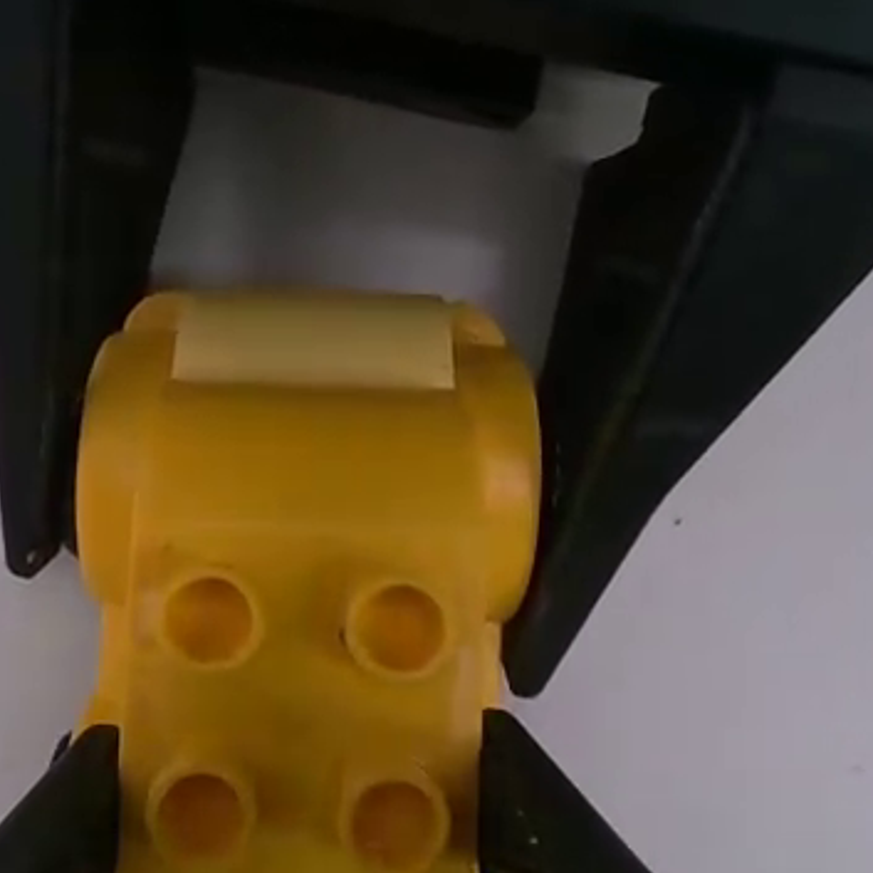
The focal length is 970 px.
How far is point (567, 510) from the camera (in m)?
0.107
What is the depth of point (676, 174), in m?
0.102
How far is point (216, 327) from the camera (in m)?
0.102
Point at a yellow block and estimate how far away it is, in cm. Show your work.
Location: (307, 468)
Edges: (102, 647), (495, 647)
Size in the image = 495 − 102 = 393 px
Physical size ≈ 3.9 cm
Depth = focal length × physical size / size in the image = 970 × 3.9 / 393 = 9.6 cm
